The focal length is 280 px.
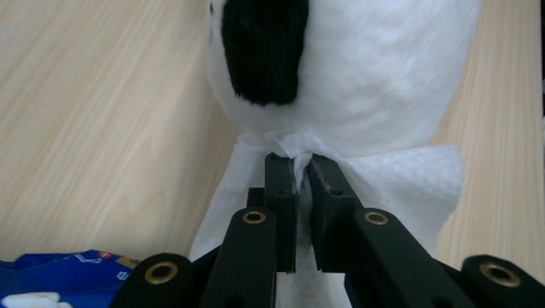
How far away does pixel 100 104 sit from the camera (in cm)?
18.8

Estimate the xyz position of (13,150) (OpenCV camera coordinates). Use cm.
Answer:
(-16.5, -0.2, 17.6)

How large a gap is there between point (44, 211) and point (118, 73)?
0.100 m

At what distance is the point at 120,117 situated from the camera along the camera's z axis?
0.185m

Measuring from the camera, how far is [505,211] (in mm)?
175

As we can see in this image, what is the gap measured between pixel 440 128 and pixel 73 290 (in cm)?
22.2

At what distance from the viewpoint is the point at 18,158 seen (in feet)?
0.573

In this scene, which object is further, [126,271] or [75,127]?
[75,127]

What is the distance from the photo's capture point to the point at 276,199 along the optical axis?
71mm

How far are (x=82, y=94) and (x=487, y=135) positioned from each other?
11.01 inches

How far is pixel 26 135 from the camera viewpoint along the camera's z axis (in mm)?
180

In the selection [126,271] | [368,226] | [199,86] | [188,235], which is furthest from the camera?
[199,86]

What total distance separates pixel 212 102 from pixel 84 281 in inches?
4.84

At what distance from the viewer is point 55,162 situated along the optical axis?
6.88 inches

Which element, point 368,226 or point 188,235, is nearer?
point 368,226

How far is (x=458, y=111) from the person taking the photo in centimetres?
19.5

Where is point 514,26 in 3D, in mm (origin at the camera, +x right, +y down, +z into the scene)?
(192, -102, 220)

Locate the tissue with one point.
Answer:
(397, 173)
